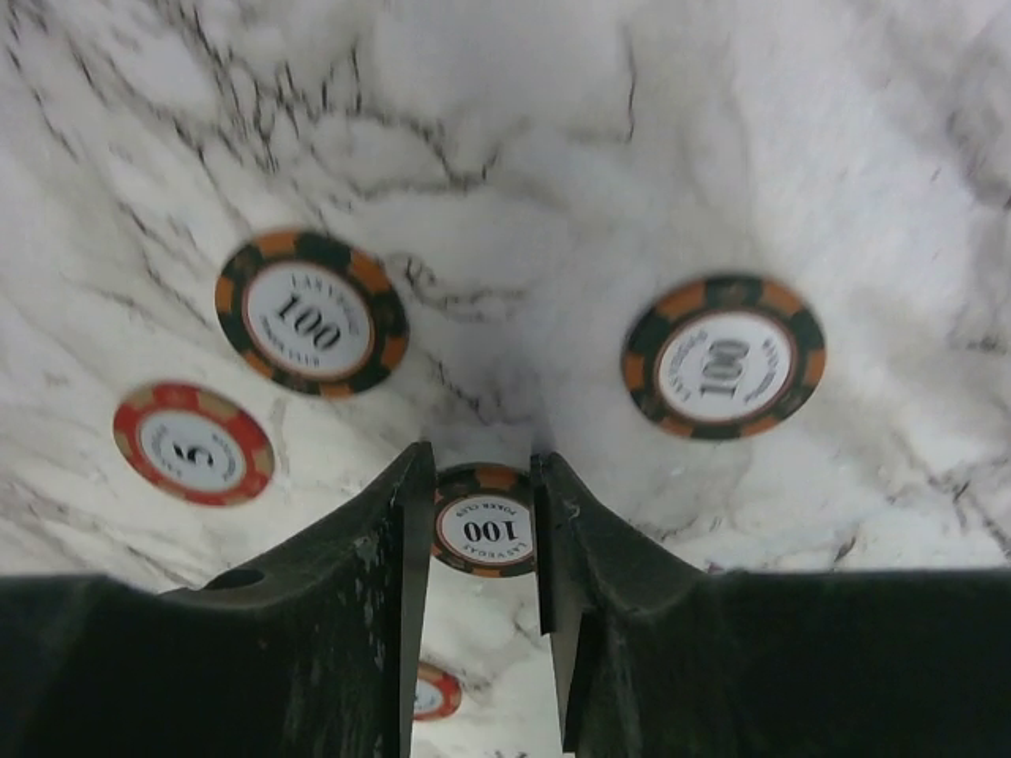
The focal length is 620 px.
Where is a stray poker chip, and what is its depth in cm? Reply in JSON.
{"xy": [724, 356], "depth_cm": 12.7}
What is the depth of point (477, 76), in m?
0.10
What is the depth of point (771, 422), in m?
0.14
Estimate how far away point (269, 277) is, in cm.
12.7
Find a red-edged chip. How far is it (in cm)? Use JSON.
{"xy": [184, 438], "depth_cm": 15.5}
